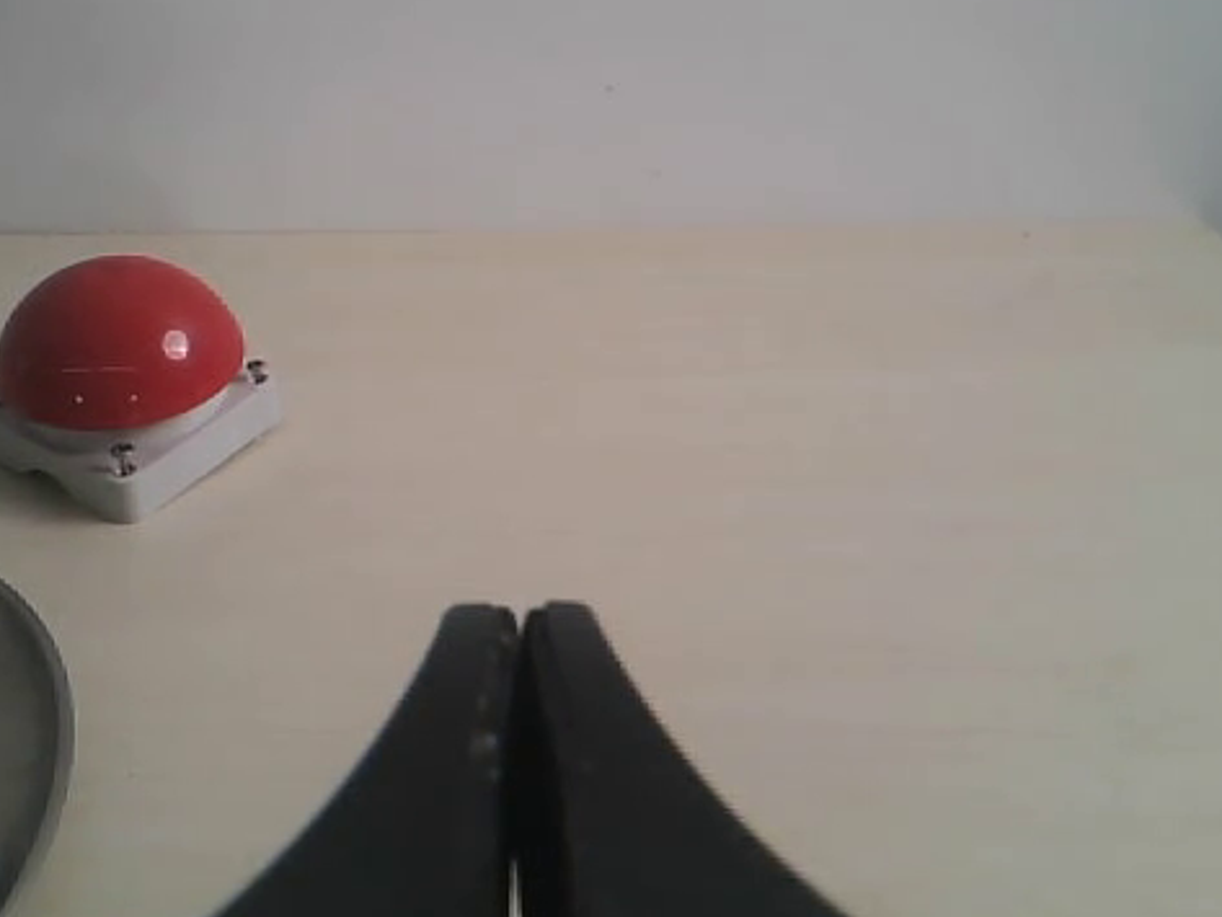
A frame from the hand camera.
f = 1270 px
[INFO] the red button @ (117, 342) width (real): 8cm
